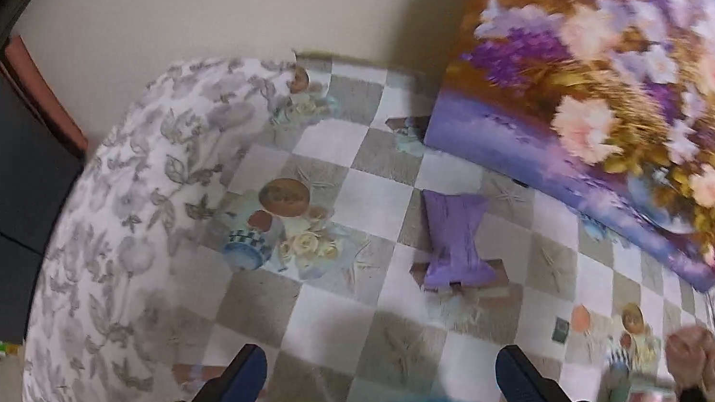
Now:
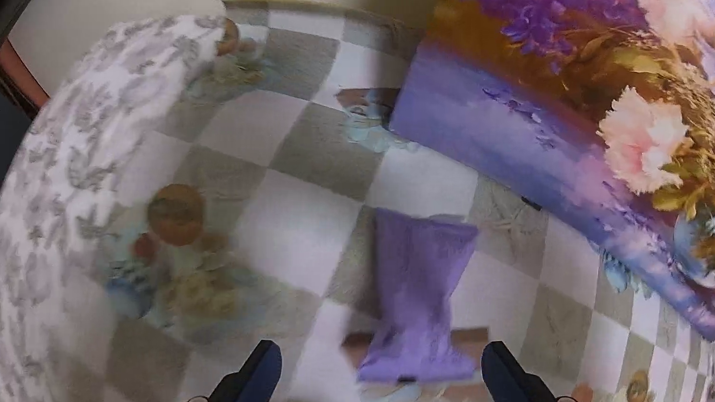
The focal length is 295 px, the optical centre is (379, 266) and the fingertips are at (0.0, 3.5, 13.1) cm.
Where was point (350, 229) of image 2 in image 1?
[407, 202]
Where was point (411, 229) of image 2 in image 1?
[446, 199]
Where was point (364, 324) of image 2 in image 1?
[423, 257]
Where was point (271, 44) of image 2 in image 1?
[333, 86]
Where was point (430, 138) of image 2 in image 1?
[450, 146]
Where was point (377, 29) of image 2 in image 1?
[408, 78]
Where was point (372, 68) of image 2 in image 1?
[407, 103]
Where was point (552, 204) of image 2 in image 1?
[534, 181]
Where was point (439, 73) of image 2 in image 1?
[452, 105]
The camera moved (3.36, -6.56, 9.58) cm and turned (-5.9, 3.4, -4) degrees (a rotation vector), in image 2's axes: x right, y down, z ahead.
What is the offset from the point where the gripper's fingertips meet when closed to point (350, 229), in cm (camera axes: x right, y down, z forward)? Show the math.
In image 1: (407, 202)
Lens distortion: small
Corrected for the turn = (407, 202) rotated by (5.9, -3.4, 4) degrees = (396, 171)
Parallax in y = 171 - 229 = -58 px
Pixels from centre = 171 - 266 = -95 px
Depth = (focal length * move down - pixels from centre * move ahead) / parallax = (295 * (-6.56) - (-95) * 9.58) / (-58) = (-1935.2 - (-910.1)) / (-58) = -1025.1 / (-58) = 17.7 cm
Right of the camera = (x - centre x) * depth / focal length = (350 - 379) * 17.7 / 295 = -1.7 cm
Down from the camera = (y - centre y) * depth / focal length = (229 - 266) * 17.7 / 295 = -2.2 cm
Offset = (right, down, depth) - fingertips = (-1.7, -2.2, 17.7) - (0.0, 3.5, 13.1) = (-1.7, -5.7, 4.6) cm
Would the fingertips close on that exact spot? no
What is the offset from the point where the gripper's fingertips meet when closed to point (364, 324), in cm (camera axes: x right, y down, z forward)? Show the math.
In image 1: (423, 257)
Lens distortion: small
Corrected for the turn = (423, 257) rotated by (5.9, -3.4, 4) degrees = (407, 229)
Parallax in y = 229 - 324 = -95 px
Pixels from centre = 229 - 266 = -37 px
Depth = (focal length * move down - pixels from centre * move ahead) / parallax = (295 * (-6.56) - (-37) * 9.58) / (-95) = (-1935.2 - (-354.46)) / (-95) = -1580.74 / (-95) = 16.6 cm
Right of the camera = (x - centre x) * depth / focal length = (364 - 379) * 16.6 / 295 = -0.8 cm
Down from the camera = (y - centre y) * depth / focal length = (324 - 266) * 16.6 / 295 = 3.3 cm
Offset = (right, down, depth) - fingertips = (-0.8, 3.3, 16.6) - (0.0, 3.5, 13.1) = (-0.8, -0.2, 3.5) cm
Would the fingertips close on that exact spot? no
